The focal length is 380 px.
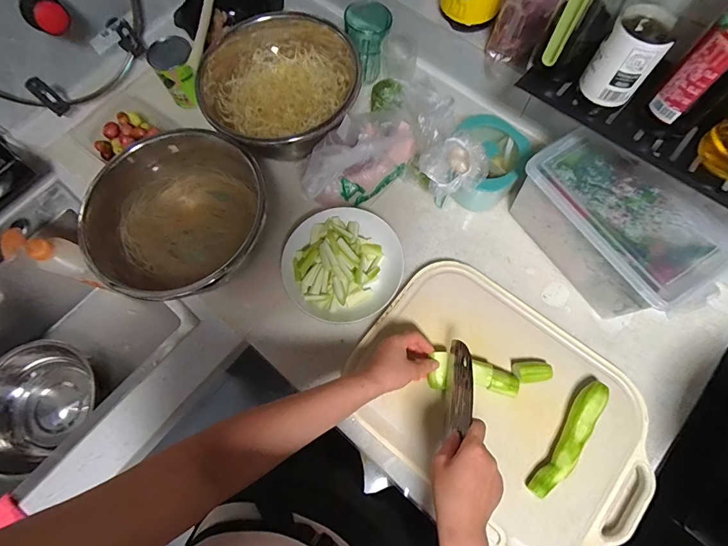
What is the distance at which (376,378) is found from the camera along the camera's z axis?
19.73 inches

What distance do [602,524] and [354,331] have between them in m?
0.43

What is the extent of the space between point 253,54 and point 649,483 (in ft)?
3.14

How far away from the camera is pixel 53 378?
0.82 m

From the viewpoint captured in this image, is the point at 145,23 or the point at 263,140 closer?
the point at 263,140

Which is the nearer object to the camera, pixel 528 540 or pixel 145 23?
pixel 528 540

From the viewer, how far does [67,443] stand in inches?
23.78

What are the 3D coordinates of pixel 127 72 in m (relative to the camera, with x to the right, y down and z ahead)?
(-0.483, -0.409, 0.781)

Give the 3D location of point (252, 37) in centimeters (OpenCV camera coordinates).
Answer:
(-21.2, -44.6, 72.4)

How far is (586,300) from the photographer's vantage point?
63.6 cm

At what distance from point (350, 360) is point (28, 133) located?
0.74m

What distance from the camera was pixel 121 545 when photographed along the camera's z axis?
274mm

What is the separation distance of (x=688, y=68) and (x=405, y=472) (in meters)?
0.61

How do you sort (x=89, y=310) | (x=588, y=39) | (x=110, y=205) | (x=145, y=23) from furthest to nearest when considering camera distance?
(x=89, y=310), (x=145, y=23), (x=110, y=205), (x=588, y=39)

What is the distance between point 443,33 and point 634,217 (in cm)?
43.5

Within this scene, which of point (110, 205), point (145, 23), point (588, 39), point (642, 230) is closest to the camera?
point (588, 39)

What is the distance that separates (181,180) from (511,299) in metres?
0.60

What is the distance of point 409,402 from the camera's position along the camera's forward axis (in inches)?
23.05

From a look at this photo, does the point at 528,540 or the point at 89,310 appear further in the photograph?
the point at 89,310

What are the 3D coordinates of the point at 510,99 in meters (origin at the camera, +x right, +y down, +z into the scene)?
(0.253, -0.301, 0.662)

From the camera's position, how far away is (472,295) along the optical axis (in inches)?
24.69

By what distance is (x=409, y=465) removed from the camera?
0.58 m

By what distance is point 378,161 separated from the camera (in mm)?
665
